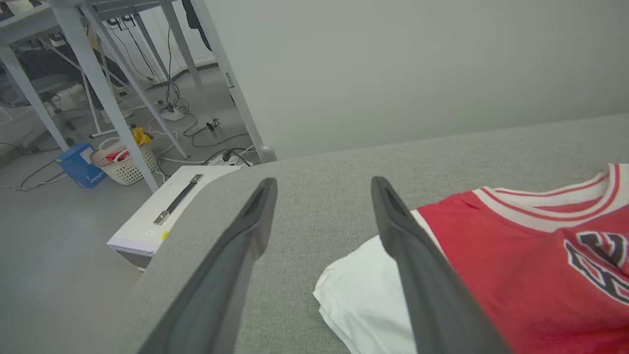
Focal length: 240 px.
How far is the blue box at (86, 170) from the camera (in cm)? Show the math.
Actual size ≈ 21.5 cm
Edges: (69, 148), (97, 184)
Size in the image = √((97 − 69)² + (184 − 148)²) = 46 px
Distance = focal length × actual size / size in the image = 240 × 21.5 / 46 = 112.2 cm
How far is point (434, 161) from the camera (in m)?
0.319
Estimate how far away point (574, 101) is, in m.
0.491
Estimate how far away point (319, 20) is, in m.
0.460
